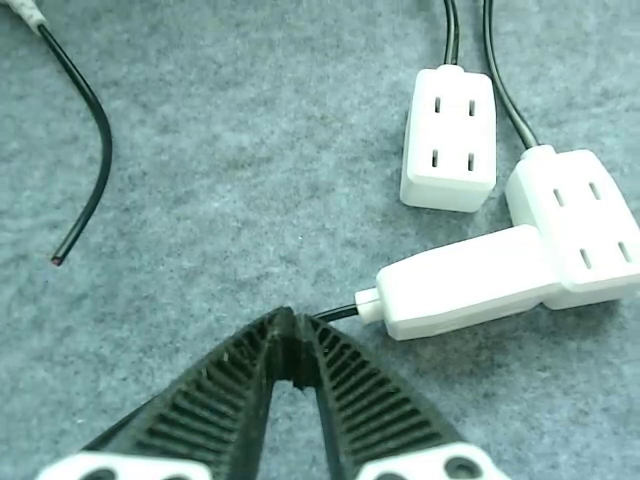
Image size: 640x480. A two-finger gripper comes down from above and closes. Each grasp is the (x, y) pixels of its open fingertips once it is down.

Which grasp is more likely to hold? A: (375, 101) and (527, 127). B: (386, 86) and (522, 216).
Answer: A

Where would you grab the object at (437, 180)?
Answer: [[376, 136], [516, 148]]

